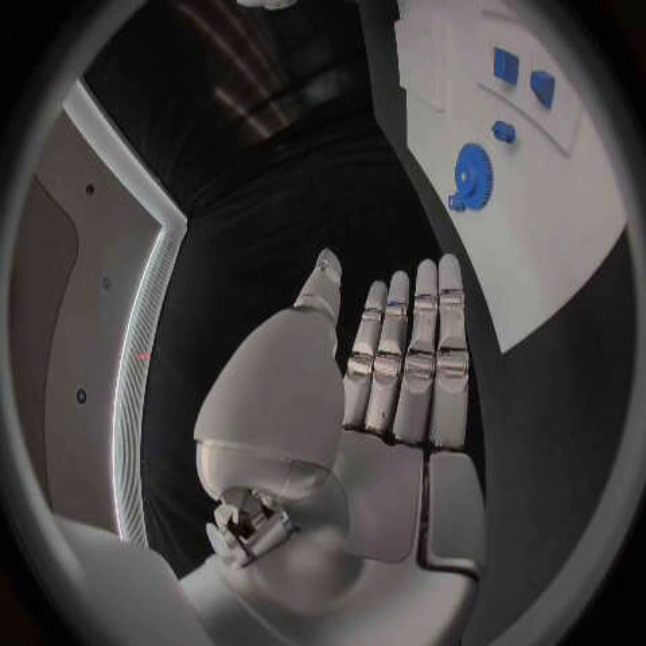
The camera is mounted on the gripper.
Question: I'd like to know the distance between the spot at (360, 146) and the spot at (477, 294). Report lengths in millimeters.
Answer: 1256 mm

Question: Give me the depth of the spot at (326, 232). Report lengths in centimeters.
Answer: 85.1 cm

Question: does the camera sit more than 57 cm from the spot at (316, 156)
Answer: Yes

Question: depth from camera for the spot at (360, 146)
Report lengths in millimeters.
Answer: 1012 mm

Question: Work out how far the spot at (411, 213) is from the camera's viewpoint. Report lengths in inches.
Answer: 29.2 in

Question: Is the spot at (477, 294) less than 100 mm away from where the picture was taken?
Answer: No

